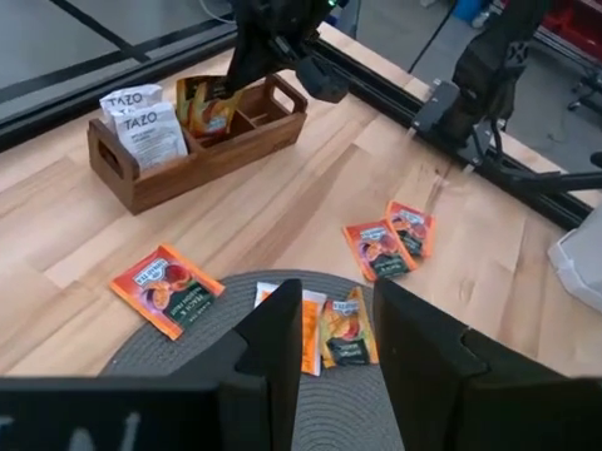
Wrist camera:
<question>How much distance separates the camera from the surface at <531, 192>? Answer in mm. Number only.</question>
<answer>627</answer>
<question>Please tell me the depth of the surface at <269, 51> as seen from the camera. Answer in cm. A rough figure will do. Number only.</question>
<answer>39</answer>
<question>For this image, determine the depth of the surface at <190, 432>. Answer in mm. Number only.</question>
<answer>36</answer>
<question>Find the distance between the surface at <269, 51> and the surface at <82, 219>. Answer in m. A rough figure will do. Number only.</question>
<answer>0.24</answer>
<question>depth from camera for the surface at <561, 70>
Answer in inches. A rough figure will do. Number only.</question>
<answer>152</answer>
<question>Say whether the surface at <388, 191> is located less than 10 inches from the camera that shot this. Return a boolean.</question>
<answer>false</answer>
